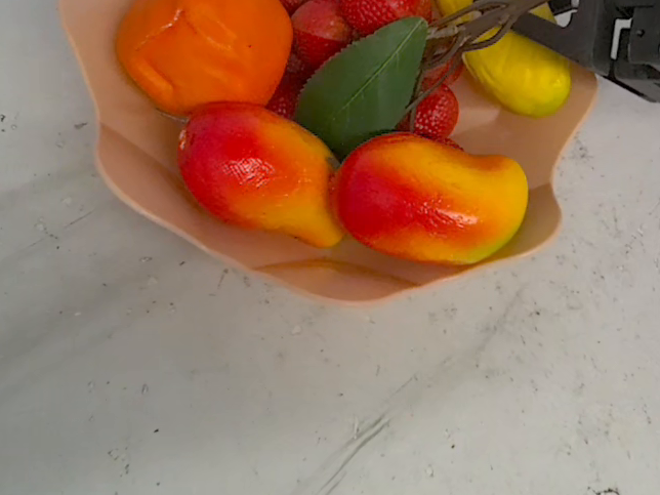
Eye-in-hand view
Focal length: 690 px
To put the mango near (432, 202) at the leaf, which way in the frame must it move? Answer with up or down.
up
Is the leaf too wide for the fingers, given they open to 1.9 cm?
yes
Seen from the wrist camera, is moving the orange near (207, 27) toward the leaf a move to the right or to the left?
right
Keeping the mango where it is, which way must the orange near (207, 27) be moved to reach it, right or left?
right
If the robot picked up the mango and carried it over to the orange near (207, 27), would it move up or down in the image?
up
